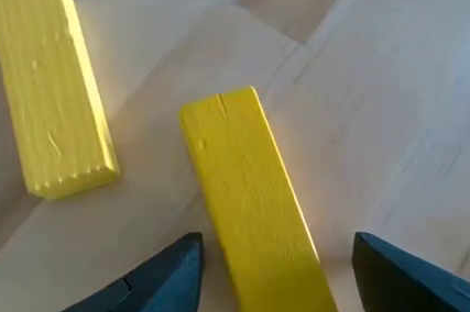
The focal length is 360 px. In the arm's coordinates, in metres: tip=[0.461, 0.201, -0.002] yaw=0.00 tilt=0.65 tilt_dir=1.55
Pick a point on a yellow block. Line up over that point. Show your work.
Yellow block: at (258, 264)
Where the gripper would land: (282, 248)
Error right in the picture ≈ -0.008 m
Error up in the picture ≈ -0.006 m
Picture right, in the arm's axes = (cos(yaw), sin(yaw)) = (cos(0.00), sin(0.00)) = (1.000, 0.000)
Picture up, in the arm's axes = (-sin(yaw), cos(yaw)) = (0.000, 1.000)
Move = error right × picture right + error up × picture up = -0.008 × (1.000, 0.000) + (-0.006) × (0.000, 1.000) = (-0.008, -0.006) m
Target = tip + move = (0.461, 0.201) + (-0.008, -0.006) = (0.453, 0.195) m
Distance to move = √((-0.008)² + (-0.006)²) = 0.010 m
Lined up already (within 0.02 m)? 0.010 < 0.02, so yes
